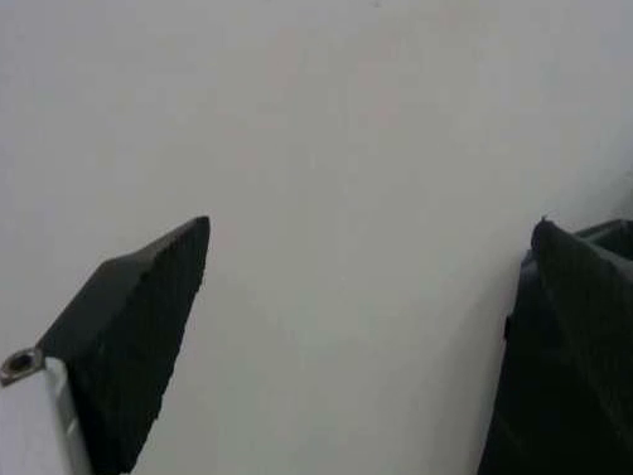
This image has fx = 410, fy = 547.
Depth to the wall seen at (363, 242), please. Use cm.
42 cm.
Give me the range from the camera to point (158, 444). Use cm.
48 cm.
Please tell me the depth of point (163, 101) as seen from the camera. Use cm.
42 cm.
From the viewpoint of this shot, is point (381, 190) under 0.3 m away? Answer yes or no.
No.
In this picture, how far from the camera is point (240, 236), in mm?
431 mm.
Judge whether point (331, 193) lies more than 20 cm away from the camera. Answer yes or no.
Yes.
